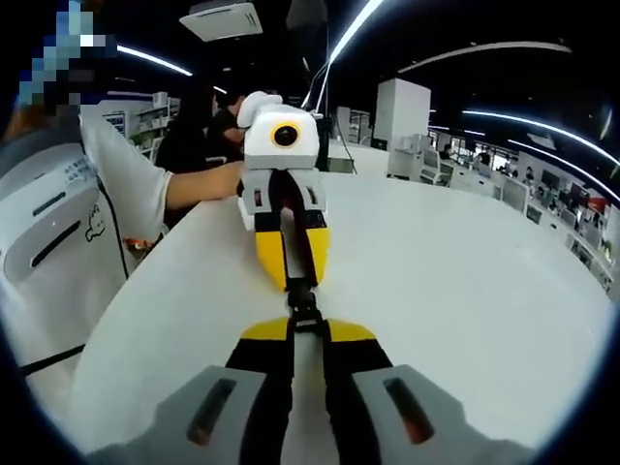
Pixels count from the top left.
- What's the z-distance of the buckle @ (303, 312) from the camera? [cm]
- 14cm
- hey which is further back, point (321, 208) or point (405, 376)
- Point (321, 208)
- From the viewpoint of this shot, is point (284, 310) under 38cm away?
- Yes
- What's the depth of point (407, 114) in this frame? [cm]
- 379cm
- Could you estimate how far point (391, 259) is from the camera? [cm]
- 25cm
